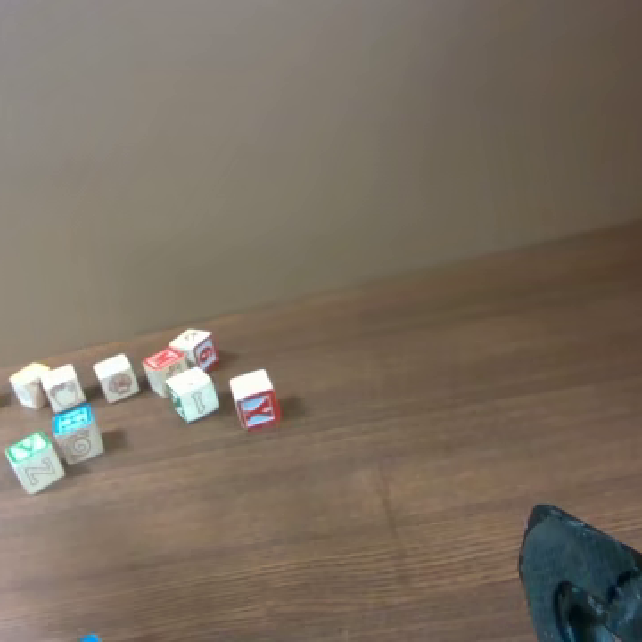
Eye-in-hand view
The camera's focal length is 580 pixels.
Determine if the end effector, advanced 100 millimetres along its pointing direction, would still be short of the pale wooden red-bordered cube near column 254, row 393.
yes
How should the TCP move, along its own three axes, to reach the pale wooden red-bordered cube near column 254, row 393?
7 millimetres right / 158 millimetres down / 298 millimetres forward
